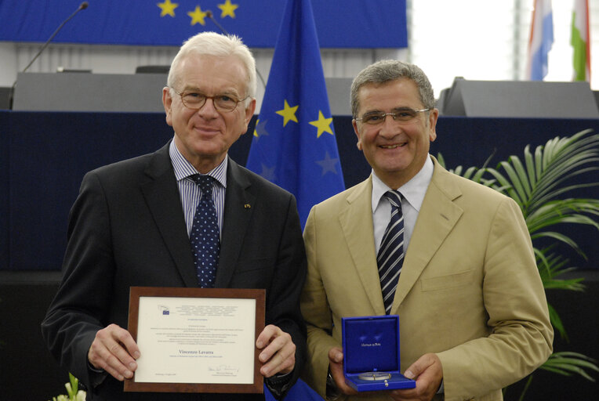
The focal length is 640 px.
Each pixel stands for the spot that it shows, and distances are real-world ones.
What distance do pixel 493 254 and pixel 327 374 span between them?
0.57 meters

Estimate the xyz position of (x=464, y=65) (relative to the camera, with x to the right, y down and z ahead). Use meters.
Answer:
(2.43, -1.99, 9.38)

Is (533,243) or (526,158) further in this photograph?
(533,243)

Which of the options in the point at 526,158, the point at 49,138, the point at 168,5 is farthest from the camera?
the point at 168,5

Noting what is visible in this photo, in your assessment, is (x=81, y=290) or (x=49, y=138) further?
(x=49, y=138)

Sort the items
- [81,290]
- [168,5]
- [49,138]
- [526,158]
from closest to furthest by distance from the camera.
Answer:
[81,290] → [526,158] → [49,138] → [168,5]

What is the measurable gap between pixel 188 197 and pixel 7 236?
2.66m

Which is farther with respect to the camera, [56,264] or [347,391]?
[56,264]

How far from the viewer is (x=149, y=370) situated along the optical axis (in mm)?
1476

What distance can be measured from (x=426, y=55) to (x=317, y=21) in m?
2.04

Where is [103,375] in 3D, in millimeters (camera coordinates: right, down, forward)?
(-482, 430, 1560)

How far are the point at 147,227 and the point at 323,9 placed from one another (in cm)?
695

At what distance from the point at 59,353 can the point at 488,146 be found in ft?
10.4

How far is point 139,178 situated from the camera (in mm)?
1728

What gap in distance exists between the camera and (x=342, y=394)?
5.96ft

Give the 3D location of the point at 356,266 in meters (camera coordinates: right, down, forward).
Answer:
(0.16, 0.19, 1.82)

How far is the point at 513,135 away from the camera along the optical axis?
13.6 feet

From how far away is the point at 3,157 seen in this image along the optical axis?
3.90 m

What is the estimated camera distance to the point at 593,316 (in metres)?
3.89

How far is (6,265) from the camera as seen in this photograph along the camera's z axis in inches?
155

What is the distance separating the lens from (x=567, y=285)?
10.2 ft

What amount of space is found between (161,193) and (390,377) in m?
0.77

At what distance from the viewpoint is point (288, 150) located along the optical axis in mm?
2930
